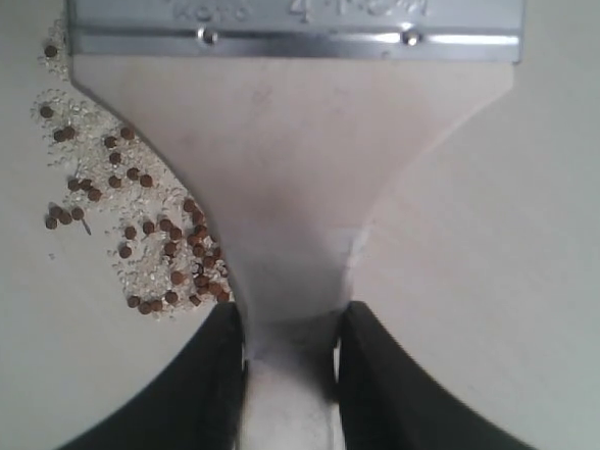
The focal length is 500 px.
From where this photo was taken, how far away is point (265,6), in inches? about 3.2 inches
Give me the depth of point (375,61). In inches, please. about 3.3 inches
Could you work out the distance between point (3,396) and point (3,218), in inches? about 4.8 inches
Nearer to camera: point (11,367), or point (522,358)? point (522,358)
